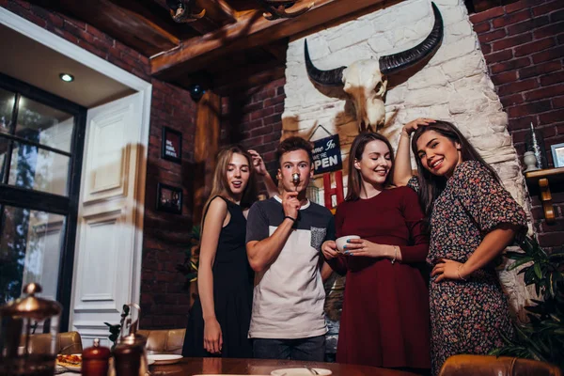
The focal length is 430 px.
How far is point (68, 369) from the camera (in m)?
1.133
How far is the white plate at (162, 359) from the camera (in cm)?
128.9
